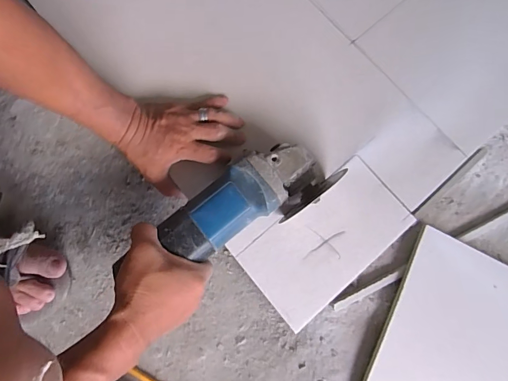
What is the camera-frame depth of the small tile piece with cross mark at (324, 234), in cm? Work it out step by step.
Edges: (263, 295), (390, 192)
True span parallel to the image plane ≈ 20.4 cm
Span in the image = √((390 - 263)² + (295 - 192)²) = 164 px
Focal length ≈ 380 px
Depth = focal length · true span / span in the image = 380 · 20.4 / 164 = 47.3 cm
